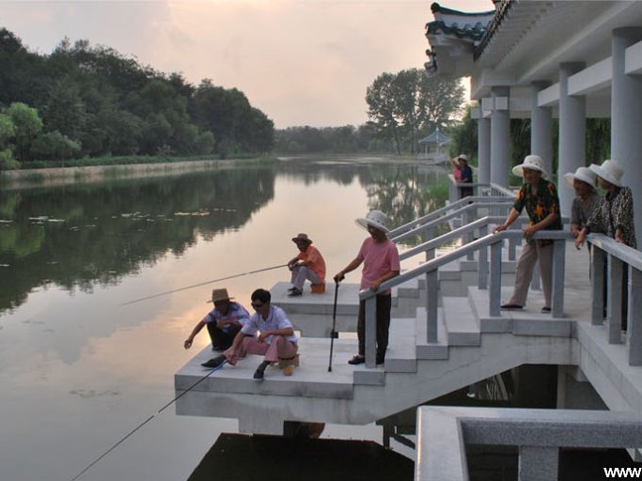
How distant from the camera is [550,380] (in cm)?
914

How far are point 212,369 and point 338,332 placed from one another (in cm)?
379

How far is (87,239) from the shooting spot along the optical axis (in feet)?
77.1

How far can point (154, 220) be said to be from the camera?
29.1 m

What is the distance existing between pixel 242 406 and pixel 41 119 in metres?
58.1

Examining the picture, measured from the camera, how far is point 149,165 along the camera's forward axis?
76.0 m

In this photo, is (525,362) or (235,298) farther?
(235,298)

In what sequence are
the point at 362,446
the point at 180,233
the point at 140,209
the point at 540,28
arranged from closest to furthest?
1. the point at 362,446
2. the point at 540,28
3. the point at 180,233
4. the point at 140,209

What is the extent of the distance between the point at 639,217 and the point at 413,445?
3386 millimetres

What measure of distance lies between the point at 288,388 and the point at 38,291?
962cm

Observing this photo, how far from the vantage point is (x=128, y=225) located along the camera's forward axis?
27071mm

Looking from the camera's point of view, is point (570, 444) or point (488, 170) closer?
point (570, 444)

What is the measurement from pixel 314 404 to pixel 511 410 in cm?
431

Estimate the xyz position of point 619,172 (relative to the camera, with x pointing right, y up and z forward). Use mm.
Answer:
(2065, 472, 6277)

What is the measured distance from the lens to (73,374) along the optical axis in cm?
1001

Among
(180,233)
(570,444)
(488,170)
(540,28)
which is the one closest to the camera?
(570,444)

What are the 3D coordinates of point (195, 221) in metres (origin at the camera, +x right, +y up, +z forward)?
(-4.12, 0.64, 29.13)

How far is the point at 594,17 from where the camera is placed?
9.23 metres

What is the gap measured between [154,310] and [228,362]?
254 inches

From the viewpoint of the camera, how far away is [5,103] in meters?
62.0

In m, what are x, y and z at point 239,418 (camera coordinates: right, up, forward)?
(-0.66, -1.45, 7.19)

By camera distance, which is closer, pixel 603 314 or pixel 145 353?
pixel 603 314

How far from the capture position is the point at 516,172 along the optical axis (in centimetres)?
743
